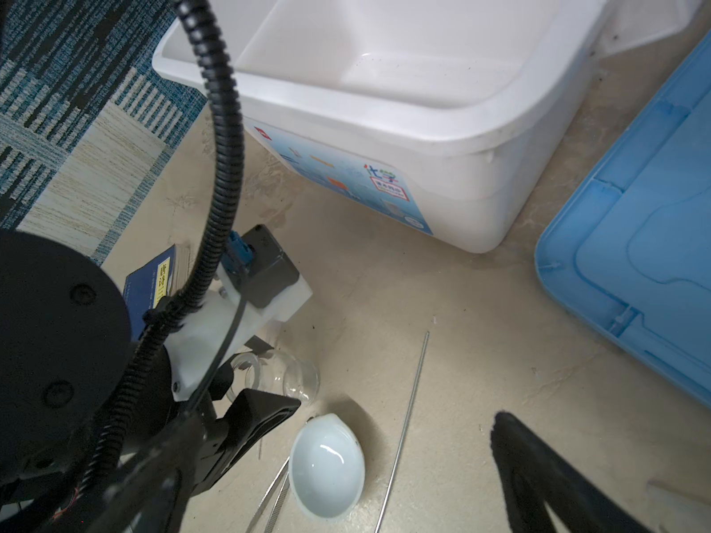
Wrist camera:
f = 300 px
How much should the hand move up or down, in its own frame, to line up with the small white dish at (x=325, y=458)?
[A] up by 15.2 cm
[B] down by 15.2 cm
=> B
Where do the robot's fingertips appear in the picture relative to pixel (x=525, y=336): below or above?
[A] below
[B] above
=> A
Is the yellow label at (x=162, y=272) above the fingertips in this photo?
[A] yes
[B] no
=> A
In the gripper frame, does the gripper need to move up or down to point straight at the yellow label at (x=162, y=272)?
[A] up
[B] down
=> B
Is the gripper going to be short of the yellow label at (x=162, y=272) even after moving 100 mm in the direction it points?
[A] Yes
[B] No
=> A
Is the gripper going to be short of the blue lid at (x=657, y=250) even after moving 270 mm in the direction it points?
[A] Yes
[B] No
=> B
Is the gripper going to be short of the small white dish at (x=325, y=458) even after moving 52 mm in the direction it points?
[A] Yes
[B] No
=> A
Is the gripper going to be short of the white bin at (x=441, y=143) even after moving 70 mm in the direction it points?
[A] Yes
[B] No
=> B
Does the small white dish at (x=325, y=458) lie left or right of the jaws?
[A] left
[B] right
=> A
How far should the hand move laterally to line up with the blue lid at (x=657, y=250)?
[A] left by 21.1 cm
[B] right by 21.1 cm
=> B
